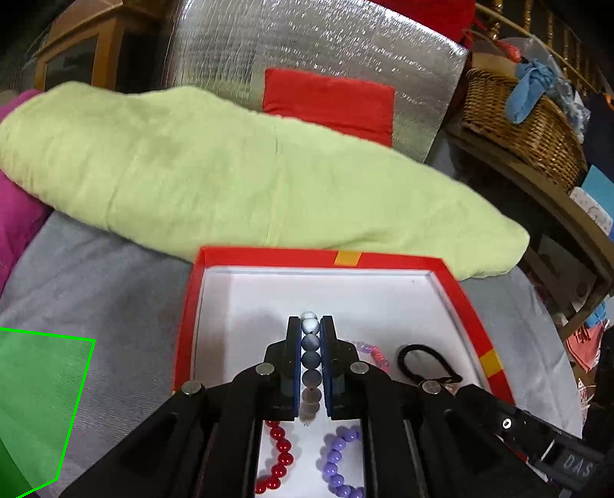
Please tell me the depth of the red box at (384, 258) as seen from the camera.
0.236 m
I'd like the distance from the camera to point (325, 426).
0.129 m
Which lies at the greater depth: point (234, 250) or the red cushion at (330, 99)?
the red cushion at (330, 99)
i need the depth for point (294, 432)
0.122 m
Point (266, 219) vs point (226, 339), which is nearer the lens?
point (226, 339)
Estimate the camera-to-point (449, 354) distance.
0.189 m
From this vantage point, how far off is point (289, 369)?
0.080 m
